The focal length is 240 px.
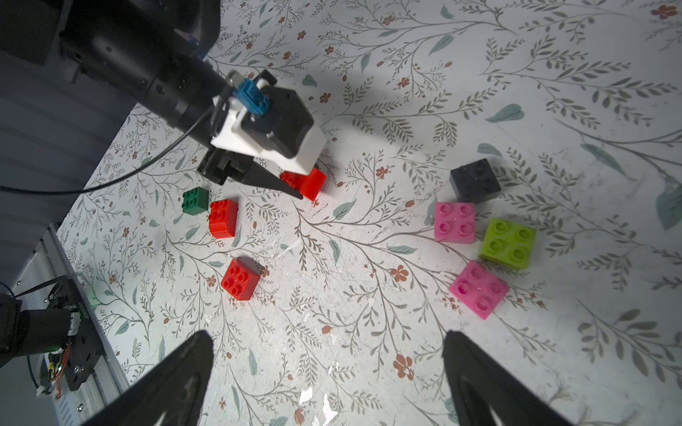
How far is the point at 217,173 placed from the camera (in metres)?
0.239

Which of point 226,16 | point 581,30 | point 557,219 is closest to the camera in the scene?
point 557,219

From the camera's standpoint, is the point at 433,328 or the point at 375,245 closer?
the point at 433,328

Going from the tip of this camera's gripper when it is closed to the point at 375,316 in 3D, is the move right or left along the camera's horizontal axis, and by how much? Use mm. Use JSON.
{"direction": "right", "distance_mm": 44}

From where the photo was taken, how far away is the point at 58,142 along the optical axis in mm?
517

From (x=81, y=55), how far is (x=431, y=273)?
323 millimetres

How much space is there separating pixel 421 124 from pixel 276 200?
0.201 m

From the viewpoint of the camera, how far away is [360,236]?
263 millimetres

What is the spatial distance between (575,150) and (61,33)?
403 millimetres

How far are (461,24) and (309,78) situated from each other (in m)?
0.206

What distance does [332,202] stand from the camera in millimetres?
289

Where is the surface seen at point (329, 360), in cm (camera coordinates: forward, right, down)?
(24.0, -0.1, 14.1)

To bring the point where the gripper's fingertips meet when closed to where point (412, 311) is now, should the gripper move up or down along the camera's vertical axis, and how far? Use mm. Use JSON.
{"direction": "down", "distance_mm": 38}

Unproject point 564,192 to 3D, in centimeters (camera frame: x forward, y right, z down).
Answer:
(20.3, 20.0, -1.3)

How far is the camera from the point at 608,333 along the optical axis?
17.1cm

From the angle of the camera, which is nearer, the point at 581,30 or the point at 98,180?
the point at 581,30

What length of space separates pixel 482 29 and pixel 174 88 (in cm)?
32.7

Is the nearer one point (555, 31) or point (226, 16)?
point (555, 31)

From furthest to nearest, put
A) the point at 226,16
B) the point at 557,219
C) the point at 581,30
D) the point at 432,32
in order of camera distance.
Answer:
the point at 226,16 → the point at 432,32 → the point at 581,30 → the point at 557,219

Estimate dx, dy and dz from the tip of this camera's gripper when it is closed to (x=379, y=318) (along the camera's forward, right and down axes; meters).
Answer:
(0.137, 0.047, 0.049)

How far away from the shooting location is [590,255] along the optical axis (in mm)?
186

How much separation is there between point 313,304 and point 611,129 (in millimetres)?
309

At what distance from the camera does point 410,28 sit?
0.315m

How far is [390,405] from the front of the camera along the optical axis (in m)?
0.209

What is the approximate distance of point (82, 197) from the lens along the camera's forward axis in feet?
1.795

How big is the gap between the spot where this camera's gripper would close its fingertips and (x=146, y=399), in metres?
0.059

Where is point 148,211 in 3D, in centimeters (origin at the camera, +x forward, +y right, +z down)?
(43.2, -32.9, 0.3)
